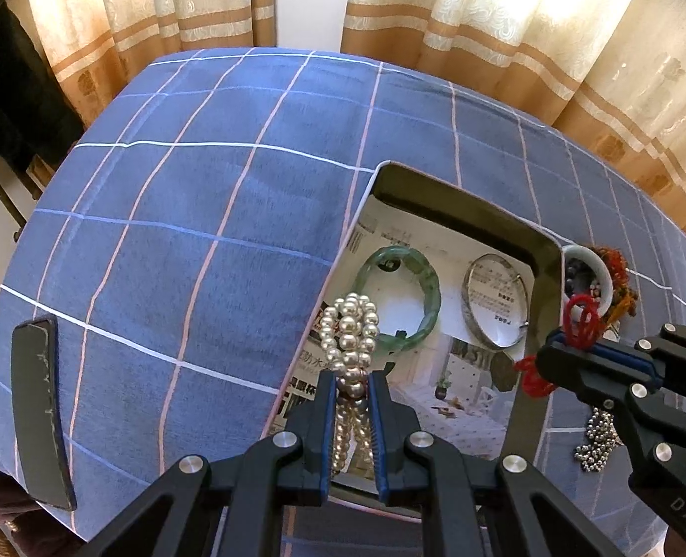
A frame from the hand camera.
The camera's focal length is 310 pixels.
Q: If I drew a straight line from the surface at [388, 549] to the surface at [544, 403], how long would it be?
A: 135 millimeters.
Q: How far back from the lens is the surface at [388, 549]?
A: 135 millimeters.
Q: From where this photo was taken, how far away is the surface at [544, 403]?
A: 145 millimeters.
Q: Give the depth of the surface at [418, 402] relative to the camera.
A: 177 millimeters.
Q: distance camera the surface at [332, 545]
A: 133 millimeters.
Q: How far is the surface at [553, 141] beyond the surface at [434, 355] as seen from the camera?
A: 116 millimeters.
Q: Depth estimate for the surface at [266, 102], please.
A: 269 millimeters.
